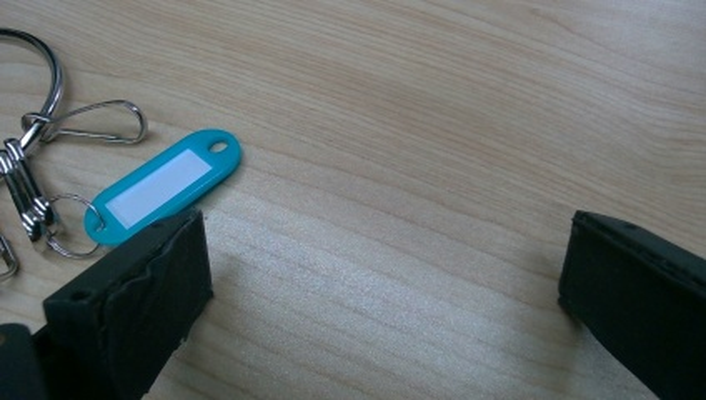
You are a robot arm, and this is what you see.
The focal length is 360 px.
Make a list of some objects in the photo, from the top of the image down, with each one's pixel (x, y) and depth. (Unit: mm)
- teal plastic key tag: [188, 169]; 107 mm
- silver metal keychain: [39, 219]; 100 mm

